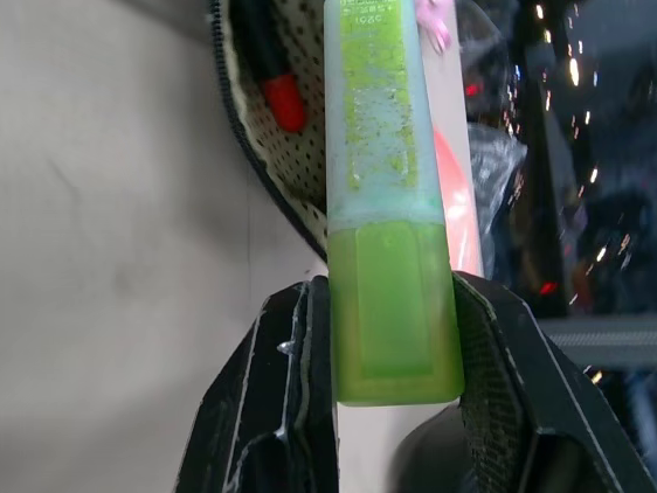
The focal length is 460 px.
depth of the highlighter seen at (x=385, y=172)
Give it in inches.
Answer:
3.8 inches
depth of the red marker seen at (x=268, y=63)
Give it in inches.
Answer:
7.5 inches
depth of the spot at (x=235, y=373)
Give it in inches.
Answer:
2.6 inches
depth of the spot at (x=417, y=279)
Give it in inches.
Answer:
3.4 inches
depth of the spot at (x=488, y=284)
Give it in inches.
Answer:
3.4 inches
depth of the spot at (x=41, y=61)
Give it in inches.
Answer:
6.1 inches
